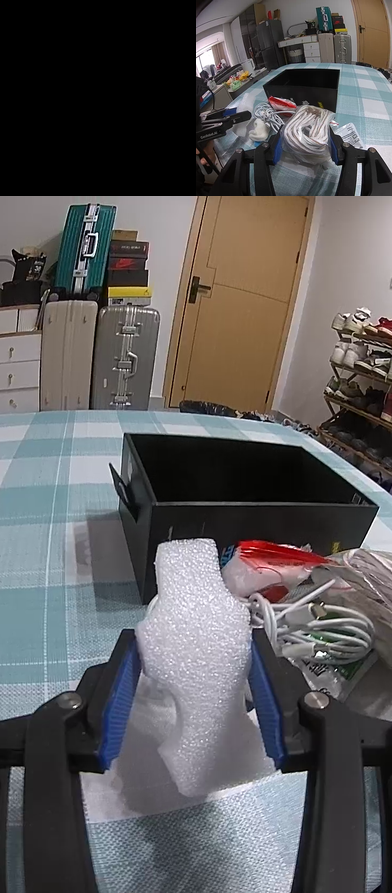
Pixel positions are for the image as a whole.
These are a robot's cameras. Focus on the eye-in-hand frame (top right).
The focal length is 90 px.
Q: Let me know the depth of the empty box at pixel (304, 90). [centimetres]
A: It's 17.7 cm away.
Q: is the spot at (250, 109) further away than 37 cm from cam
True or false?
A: false
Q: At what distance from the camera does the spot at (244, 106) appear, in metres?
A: About 0.171 m.
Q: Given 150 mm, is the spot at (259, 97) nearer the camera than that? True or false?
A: false
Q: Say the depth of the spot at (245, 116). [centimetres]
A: I'd estimate 15.8 cm.
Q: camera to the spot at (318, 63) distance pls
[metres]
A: Somewhere near 0.585 m.
